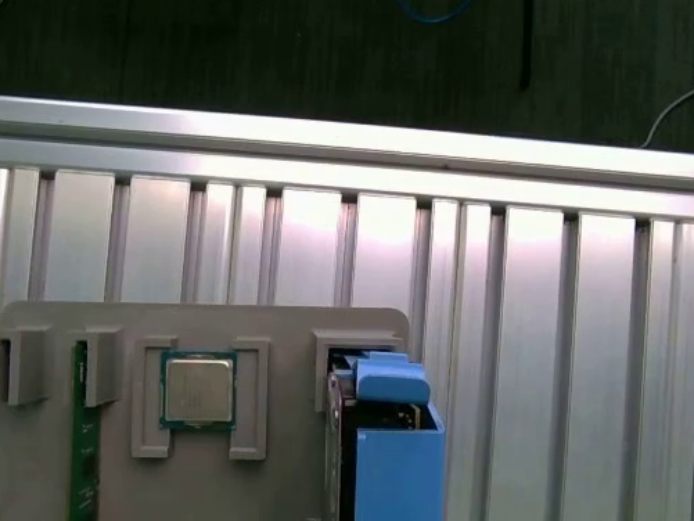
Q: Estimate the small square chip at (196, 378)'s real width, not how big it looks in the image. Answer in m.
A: 0.034 meters
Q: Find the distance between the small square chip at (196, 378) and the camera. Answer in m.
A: 0.259 meters
